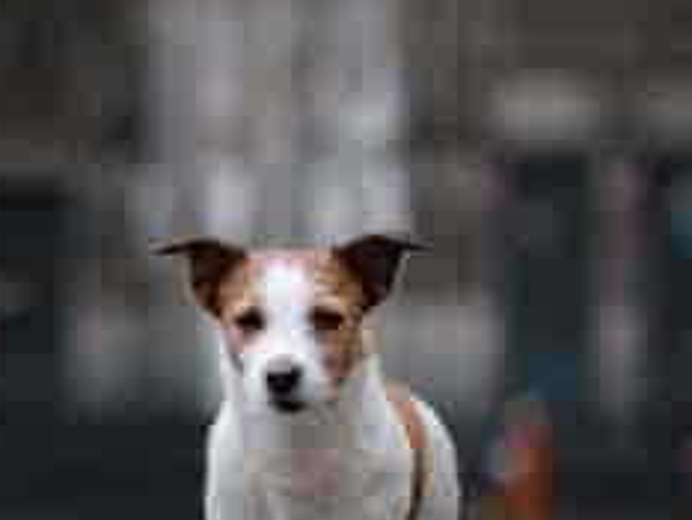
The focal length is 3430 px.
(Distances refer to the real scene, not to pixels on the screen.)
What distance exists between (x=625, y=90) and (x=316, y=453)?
26628mm

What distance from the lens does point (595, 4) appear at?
32026 mm

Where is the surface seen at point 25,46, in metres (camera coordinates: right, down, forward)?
(-2.96, -1.98, 31.58)

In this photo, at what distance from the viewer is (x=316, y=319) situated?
5403 mm

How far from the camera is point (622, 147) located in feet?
105

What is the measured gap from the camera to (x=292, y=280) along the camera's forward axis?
540 cm

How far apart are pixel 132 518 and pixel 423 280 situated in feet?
21.0

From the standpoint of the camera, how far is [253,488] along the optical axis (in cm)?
556

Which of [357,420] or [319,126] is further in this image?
[319,126]

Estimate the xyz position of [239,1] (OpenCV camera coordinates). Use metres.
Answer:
(-0.92, -2.23, 29.57)

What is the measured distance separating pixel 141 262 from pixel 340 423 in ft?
82.3

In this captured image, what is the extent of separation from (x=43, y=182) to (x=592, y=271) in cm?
513

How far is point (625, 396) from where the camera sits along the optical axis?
102 ft

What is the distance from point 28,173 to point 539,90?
4.81 m

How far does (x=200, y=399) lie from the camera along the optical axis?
96.4 ft

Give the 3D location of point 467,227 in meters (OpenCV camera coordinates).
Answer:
(1.11, -0.30, 31.31)

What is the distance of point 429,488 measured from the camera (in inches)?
231

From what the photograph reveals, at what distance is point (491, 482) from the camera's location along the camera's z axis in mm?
27956

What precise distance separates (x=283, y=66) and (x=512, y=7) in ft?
10.6

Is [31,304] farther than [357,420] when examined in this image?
Yes
